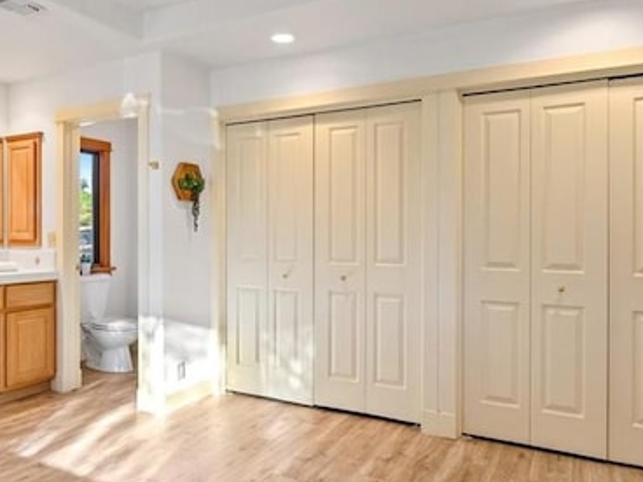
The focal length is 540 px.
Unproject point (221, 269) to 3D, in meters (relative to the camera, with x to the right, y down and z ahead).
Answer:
(-0.74, 0.21, 3.96)

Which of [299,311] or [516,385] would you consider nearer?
[516,385]

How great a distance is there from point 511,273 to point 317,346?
1.36 meters

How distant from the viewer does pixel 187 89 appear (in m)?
3.74

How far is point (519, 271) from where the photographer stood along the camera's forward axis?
3035mm

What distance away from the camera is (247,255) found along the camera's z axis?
391 centimetres

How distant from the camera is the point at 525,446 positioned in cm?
302

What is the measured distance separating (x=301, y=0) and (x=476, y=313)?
6.47 feet

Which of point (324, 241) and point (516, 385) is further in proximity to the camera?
point (324, 241)

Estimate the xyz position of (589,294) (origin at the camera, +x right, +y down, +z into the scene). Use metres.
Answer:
(1.40, 0.28, 2.87)

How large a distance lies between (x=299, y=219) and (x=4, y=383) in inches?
89.8

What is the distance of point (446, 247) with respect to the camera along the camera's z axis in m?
3.16

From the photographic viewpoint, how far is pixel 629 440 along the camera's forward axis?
278cm

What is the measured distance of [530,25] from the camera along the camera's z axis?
2937 mm

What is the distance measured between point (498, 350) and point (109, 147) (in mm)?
4274

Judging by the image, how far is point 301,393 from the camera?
3.72 metres

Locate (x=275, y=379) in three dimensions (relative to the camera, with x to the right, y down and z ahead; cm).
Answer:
(-33, 99, 382)

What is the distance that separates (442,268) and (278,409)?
1477 millimetres

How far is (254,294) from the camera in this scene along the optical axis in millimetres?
3888

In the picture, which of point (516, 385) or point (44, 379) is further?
point (44, 379)

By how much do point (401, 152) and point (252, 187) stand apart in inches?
44.4
